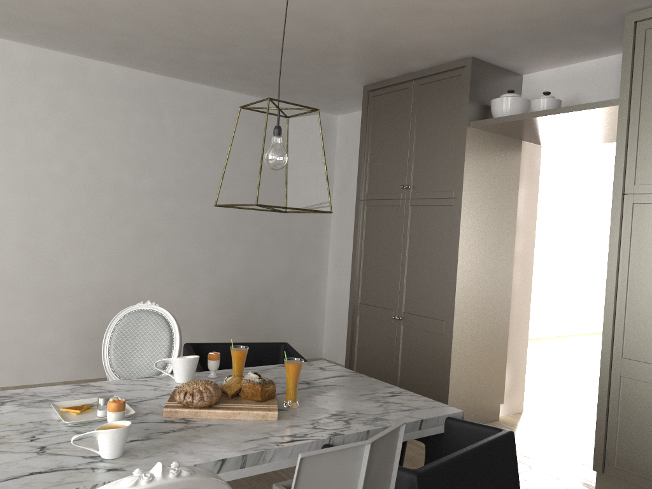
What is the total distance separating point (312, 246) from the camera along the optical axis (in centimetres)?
541

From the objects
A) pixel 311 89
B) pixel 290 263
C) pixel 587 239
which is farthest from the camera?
pixel 587 239

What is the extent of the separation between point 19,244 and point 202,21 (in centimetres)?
203

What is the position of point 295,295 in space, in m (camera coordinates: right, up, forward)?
(-0.28, -0.48, 5.32)

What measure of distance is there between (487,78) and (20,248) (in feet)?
11.0

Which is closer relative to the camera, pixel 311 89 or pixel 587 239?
pixel 311 89

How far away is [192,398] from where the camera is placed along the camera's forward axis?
1.78 metres

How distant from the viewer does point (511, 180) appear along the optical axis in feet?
12.6

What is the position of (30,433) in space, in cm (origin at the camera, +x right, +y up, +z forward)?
(-82, -53, 158)

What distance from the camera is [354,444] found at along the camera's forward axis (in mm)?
1219

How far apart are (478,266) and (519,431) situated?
1.11 meters

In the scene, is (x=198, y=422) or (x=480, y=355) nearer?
(x=198, y=422)

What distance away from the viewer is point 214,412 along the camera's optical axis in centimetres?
179

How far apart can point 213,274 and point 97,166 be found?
127cm

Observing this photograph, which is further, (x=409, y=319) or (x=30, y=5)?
(x=409, y=319)

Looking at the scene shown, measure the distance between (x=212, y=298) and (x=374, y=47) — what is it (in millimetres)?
2488

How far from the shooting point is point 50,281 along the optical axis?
13.3 ft

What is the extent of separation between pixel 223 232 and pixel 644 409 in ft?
11.0

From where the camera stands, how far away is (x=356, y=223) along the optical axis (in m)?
4.37

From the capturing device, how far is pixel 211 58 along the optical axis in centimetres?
395

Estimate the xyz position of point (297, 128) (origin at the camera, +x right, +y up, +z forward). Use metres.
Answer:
(-0.11, 0.43, 2.10)

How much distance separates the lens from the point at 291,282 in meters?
5.29

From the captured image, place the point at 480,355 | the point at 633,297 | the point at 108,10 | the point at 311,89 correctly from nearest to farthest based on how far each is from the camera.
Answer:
the point at 633,297
the point at 108,10
the point at 480,355
the point at 311,89
